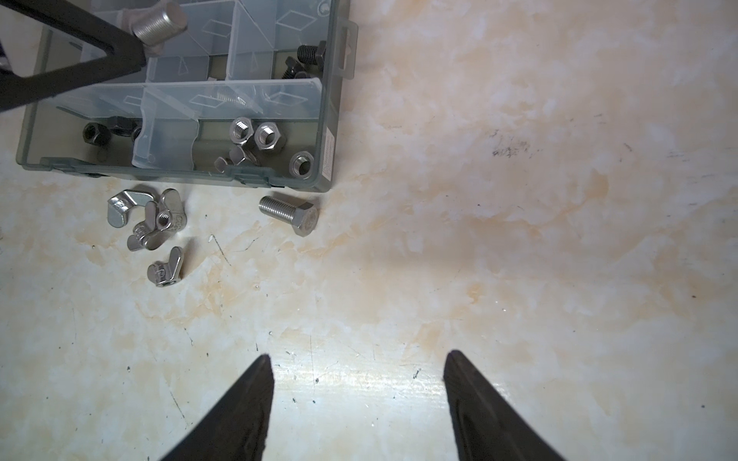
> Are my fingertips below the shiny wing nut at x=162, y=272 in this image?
yes
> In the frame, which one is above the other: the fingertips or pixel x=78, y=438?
the fingertips
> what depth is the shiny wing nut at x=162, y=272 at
23.6 centimetres
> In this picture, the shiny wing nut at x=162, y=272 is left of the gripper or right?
left
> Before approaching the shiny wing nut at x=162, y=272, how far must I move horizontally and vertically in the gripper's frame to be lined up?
18.3 centimetres left, then 5.4 centimetres down
